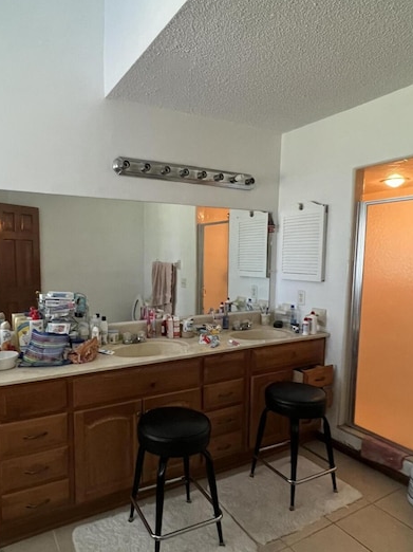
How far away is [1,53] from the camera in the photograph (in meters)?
1.91

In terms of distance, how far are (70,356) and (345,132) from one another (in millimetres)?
2449

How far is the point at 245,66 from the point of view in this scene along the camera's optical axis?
2046mm

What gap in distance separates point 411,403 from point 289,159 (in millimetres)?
2088

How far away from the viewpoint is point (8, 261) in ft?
6.57

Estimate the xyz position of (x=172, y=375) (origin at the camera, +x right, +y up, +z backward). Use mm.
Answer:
(-215, -606, -2064)

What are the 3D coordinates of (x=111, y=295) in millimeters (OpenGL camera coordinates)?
(-680, -145, -2389)

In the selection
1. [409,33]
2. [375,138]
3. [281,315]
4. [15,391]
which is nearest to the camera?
[15,391]

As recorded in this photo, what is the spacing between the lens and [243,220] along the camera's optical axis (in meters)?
3.07

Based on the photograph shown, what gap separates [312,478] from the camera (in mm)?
2082

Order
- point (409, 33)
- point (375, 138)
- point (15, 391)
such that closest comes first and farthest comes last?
point (15, 391) < point (409, 33) < point (375, 138)

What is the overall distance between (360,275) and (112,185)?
192 centimetres

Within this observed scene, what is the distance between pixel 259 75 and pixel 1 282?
1.95 meters

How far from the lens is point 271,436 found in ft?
8.33

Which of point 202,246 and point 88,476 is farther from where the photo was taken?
point 202,246

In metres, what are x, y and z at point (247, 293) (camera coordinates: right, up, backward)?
(0.33, -0.17, -3.12)

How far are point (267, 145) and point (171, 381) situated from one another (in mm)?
2140

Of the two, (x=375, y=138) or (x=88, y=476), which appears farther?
(x=375, y=138)

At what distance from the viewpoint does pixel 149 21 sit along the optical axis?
1.75m

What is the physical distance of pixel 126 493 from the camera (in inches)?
76.4

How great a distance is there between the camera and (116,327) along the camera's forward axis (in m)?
2.38

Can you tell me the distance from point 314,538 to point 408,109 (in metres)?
2.56

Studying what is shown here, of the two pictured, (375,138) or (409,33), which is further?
(375,138)
